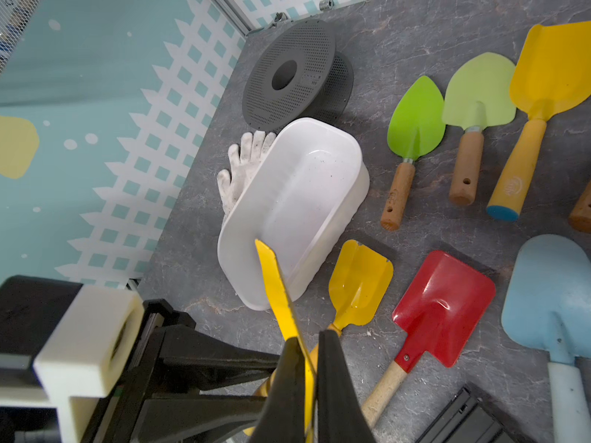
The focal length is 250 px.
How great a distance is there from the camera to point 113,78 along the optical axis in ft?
1.831

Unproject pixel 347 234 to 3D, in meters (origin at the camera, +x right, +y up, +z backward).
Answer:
(0.073, -0.016, -0.343)

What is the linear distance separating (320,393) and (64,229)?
0.714 m

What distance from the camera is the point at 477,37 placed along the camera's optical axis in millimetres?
305

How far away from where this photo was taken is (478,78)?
0.940 ft

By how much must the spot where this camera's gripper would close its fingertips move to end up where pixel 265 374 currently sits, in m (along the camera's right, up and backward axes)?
(-0.025, -0.043, -0.066)

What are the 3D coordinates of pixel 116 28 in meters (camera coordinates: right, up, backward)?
(-0.381, 0.384, -0.540)

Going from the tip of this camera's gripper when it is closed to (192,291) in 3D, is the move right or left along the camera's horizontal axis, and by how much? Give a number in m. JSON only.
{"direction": "left", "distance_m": 0.212}

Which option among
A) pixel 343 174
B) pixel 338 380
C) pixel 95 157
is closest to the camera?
pixel 338 380

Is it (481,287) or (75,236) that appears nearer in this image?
(481,287)

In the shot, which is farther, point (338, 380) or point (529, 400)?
point (529, 400)

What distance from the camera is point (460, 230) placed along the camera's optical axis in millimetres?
263

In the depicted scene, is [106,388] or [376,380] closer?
[106,388]

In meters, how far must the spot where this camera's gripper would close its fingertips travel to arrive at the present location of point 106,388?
0.084

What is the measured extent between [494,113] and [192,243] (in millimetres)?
569

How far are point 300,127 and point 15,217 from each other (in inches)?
23.02

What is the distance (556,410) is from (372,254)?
183 millimetres

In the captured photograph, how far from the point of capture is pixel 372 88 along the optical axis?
0.384 meters

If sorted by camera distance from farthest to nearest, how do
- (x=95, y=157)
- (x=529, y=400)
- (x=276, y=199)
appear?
(x=95, y=157) → (x=276, y=199) → (x=529, y=400)

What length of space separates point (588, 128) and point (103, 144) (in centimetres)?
80.0

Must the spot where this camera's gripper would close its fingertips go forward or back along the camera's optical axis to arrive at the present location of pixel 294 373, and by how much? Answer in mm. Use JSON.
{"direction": "back", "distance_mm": 19}

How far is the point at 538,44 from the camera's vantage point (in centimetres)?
24.5

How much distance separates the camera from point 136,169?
63.6 cm

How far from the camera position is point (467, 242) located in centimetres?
25.7

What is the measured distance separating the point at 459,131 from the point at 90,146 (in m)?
0.703

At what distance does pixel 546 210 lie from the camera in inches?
8.84

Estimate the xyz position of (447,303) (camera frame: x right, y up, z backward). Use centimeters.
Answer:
(15.6, -7.8, -24.7)
